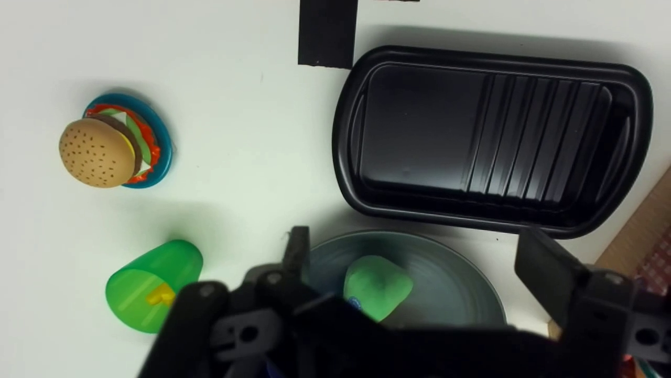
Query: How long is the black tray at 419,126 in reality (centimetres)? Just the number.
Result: 25.7
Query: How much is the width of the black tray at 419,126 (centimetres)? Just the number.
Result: 15.3
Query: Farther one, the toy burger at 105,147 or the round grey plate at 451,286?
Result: round grey plate
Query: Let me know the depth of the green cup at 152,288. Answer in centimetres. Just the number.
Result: 41.9
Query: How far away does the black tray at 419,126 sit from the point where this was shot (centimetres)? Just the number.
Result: 35.4
